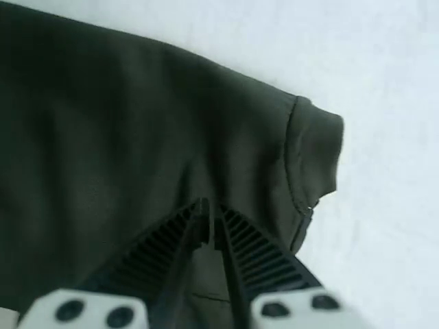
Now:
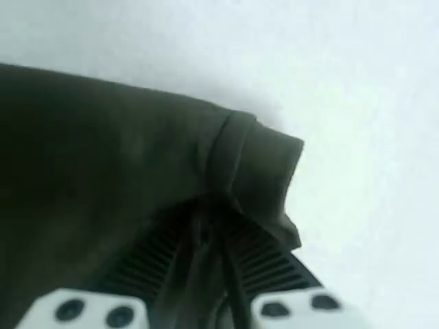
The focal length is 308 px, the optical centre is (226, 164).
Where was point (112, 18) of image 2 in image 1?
[211, 13]
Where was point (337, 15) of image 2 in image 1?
[338, 37]
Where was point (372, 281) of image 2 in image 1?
[354, 217]
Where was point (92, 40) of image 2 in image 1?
[196, 22]
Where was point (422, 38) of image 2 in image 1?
[384, 58]
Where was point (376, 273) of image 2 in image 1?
[357, 211]
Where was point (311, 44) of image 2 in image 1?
[323, 50]
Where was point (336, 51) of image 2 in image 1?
[337, 56]
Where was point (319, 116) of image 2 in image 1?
[325, 93]
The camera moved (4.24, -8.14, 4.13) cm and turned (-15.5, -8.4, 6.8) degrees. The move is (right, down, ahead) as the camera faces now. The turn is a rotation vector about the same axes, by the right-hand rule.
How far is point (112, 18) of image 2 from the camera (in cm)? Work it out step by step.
In image 1: (211, 13)
Lens distortion: small
Without the rotation = (211, 13) rotated by (15.5, 8.4, -6.8) degrees = (231, -108)
Shift in y = -108 − 18 = -126 px
Pixels from centre = -108 − 164 = -272 px
Depth = (focal length × move down − pixels from centre × move ahead) ÷ shift = (308 × (-8.14) − (-272) × 4.13) ÷ (-126) = (-2507.12 − (-1123.36)) ÷ (-126) = -1383.76 ÷ (-126) = 11.0 cm
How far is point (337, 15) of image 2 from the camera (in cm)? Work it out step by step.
In image 1: (338, 37)
Lens distortion: small
Without the rotation = (338, 37) rotated by (15.5, 8.4, -6.8) degrees = (394, -111)
Shift in y = -111 − 15 = -126 px
Pixels from centre = -111 − 164 = -275 px
Depth = (focal length × move down − pixels from centre × move ahead) ÷ shift = (308 × (-8.14) − (-275) × 4.13) ÷ (-126) = (-2507.12 − (-1135.75)) ÷ (-126) = -1371.37 ÷ (-126) = 10.9 cm
